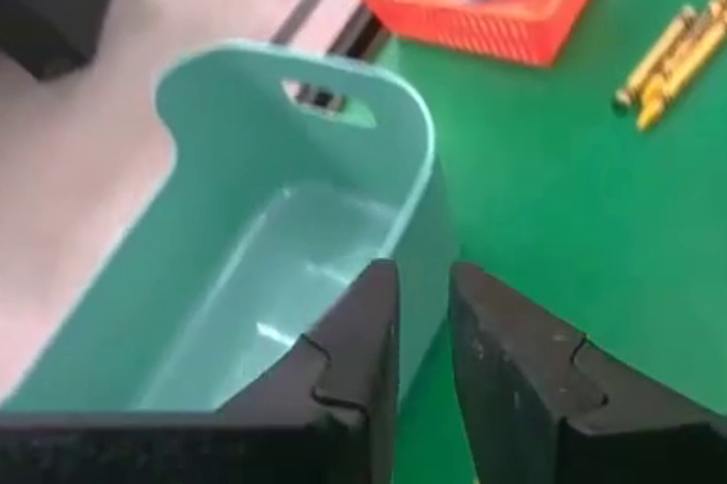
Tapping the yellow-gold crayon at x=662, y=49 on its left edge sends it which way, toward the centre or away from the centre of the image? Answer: away from the centre
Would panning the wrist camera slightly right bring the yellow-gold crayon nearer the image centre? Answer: yes
